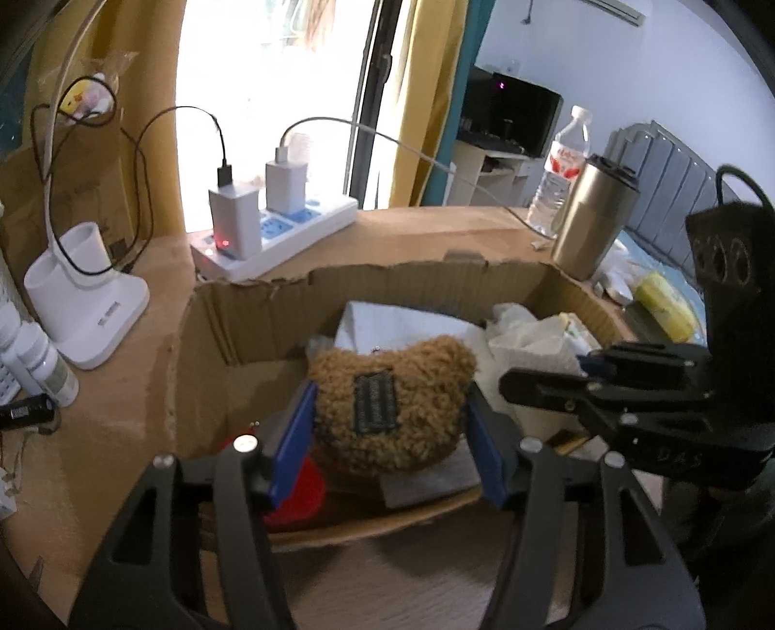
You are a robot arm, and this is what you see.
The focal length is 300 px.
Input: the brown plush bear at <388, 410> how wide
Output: 5.5 centimetres
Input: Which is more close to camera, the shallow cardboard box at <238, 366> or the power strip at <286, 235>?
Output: The shallow cardboard box
